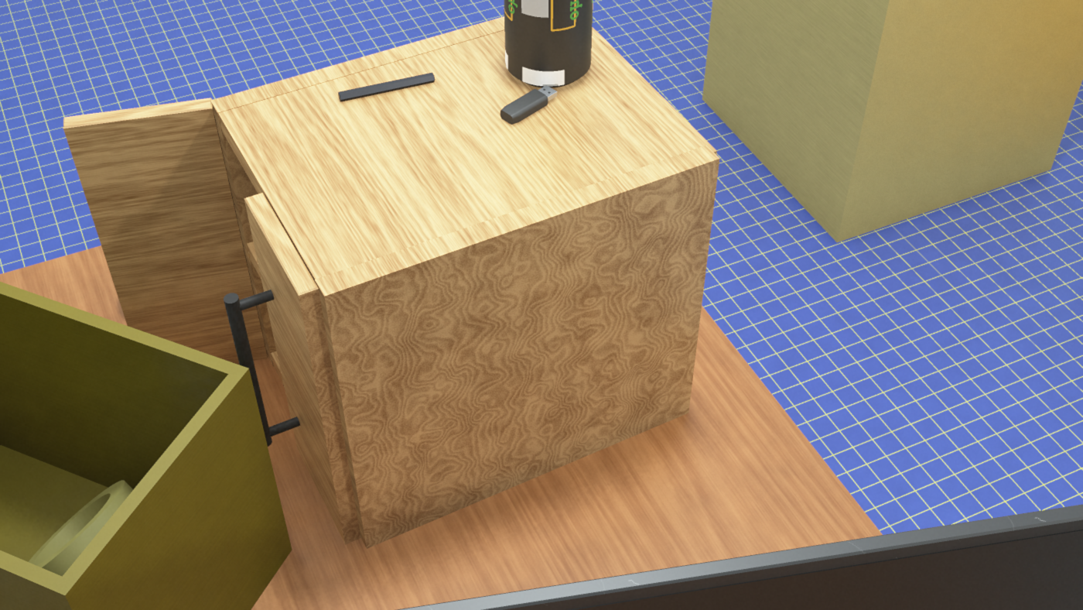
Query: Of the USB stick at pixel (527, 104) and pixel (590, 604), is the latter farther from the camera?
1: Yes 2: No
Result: 2
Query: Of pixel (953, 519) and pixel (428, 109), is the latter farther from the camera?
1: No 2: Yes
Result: 1
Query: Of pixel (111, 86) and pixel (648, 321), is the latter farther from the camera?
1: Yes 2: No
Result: 2
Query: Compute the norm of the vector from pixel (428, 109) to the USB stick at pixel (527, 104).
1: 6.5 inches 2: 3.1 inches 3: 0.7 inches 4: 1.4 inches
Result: 2
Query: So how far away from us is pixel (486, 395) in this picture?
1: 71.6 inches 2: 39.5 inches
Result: 2
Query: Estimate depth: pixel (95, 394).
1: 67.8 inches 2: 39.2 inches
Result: 2
